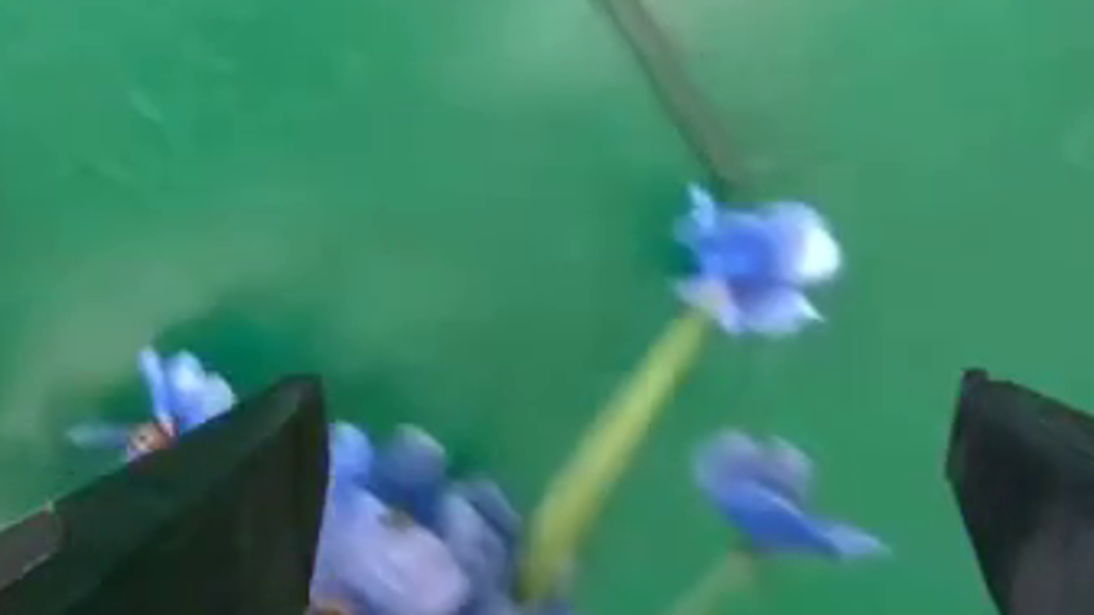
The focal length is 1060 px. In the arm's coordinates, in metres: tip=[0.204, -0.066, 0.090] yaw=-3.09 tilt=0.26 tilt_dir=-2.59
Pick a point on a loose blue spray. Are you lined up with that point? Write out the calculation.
Loose blue spray: pixel (431, 600)
Spot straight below the gripper: (494, 230)
Gap right in the image ~ -0.020 m
Gap up in the image ~ -0.039 m
Image right, in the arm's axes = (cos(yaw), sin(yaw)) = (cos(-3.09), sin(-3.09)) = (-0.999, -0.052)
Image up, in the arm's axes = (-sin(yaw), cos(yaw)) = (0.052, -0.999)
Move = gap right * image right + gap up * image up = -0.020 * (-0.999, -0.052) + (-0.039) * (0.052, -0.999) = (0.018, 0.040) m
Goal = tip + move = (0.204, -0.066) + (0.018, 0.040) = (0.222, -0.026) m
Length of the move = sqrt(0.018**2 + 0.040**2) = 0.044 m
Lined up (within 0.02 m)? 0.044 >= 0.02, so no
